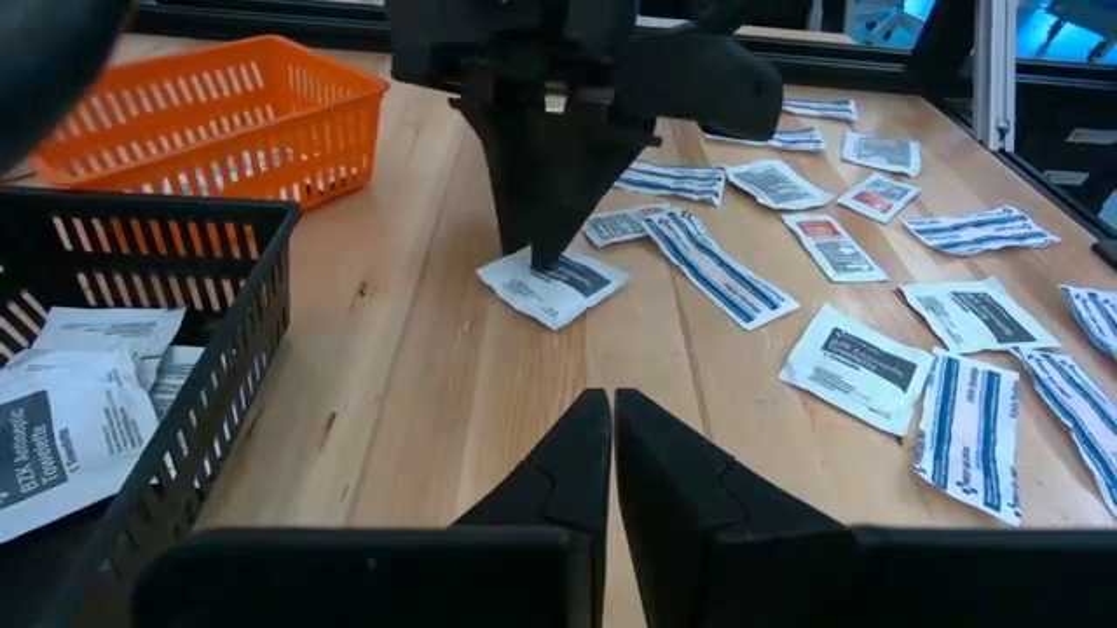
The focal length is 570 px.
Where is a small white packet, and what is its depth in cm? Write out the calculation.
Position in the image: (971, 400)
Opposite edges: (918, 426), (1014, 444)
Size in the image = sqrt((1014 - 918)^2 + (444 - 426)^2) = 98 px
Actual size ≈ 3.7 cm
Distance from the camera = focal length * actual size / size in the image = 570 * 3.7 / 98 = 21.5 cm
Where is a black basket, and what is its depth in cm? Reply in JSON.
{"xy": [98, 250], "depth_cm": 21.4}
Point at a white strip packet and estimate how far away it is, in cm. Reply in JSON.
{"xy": [840, 255], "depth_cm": 30.9}
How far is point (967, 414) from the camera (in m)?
0.229
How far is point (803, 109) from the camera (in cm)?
46.7
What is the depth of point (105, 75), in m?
0.285
